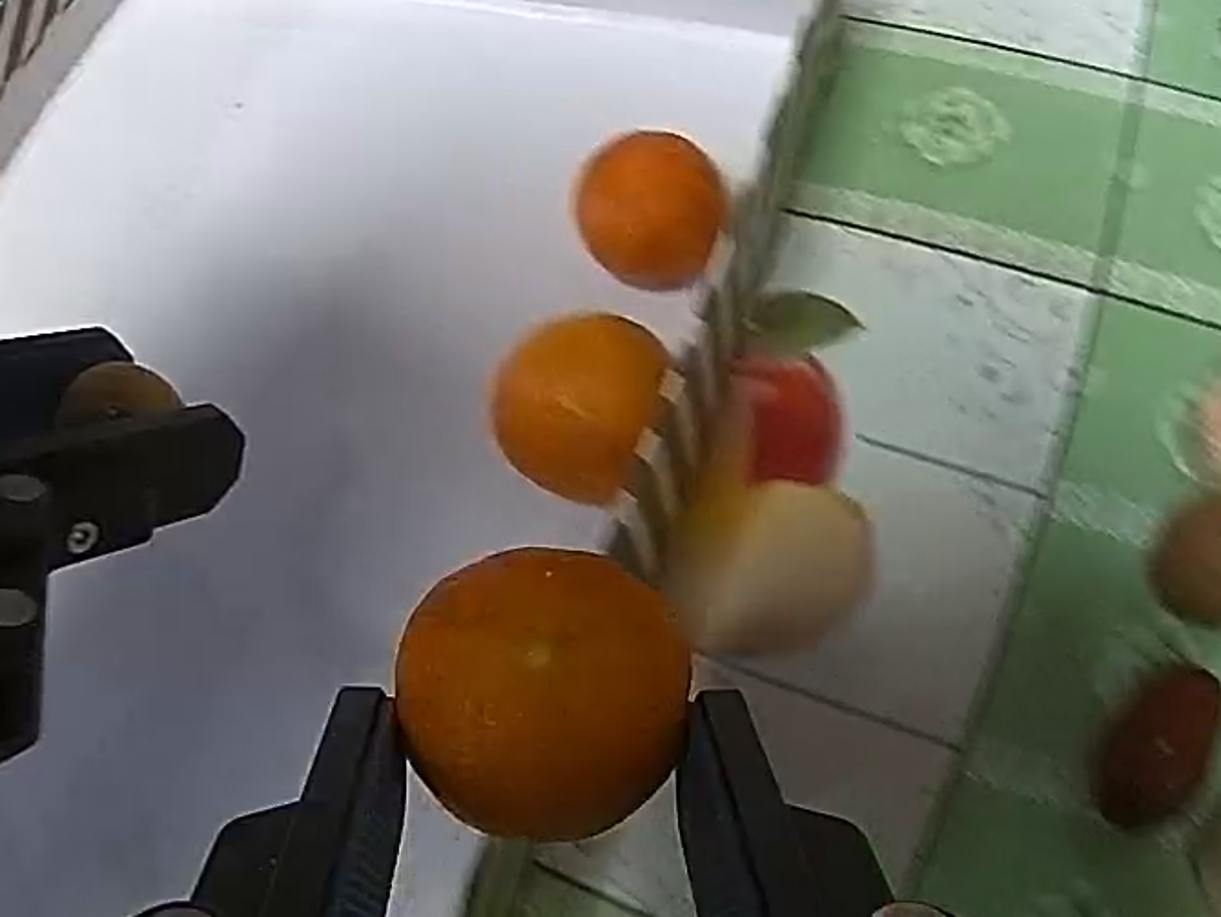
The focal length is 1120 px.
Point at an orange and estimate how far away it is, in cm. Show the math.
Location: (545, 697)
Edge pixels: (395, 678), (686, 712)
Span in the image = √((686 - 395)² + (712 - 678)²) = 293 px
Actual span ≈ 3.0 cm
Distance from the camera = focal length × actual span / span in the image = 1120 × 3.0 / 293 = 11.5 cm
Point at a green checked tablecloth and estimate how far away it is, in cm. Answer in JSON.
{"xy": [1052, 201], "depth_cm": 21.3}
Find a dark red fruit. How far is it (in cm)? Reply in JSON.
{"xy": [1161, 742], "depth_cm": 15.1}
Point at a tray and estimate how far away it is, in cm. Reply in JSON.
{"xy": [323, 92], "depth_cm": 27.7}
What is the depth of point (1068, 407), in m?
0.19
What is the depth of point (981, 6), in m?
0.24
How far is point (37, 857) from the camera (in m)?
0.21
